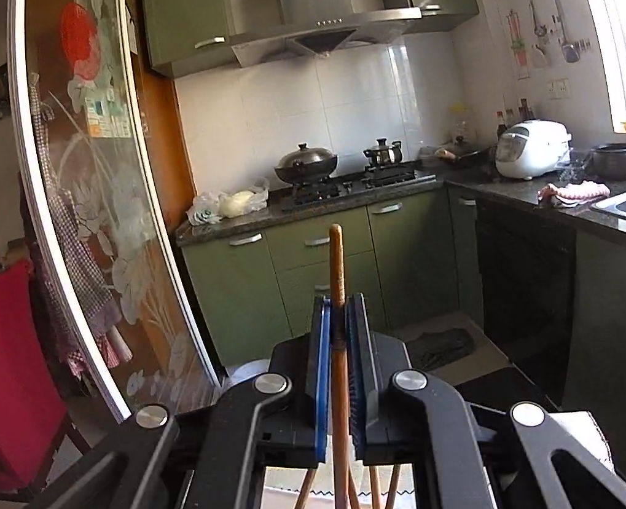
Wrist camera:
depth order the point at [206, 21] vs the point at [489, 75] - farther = The point at [489, 75]
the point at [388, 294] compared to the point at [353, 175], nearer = The point at [388, 294]
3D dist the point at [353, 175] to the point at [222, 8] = 1.15 meters
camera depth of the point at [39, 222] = 0.71 meters
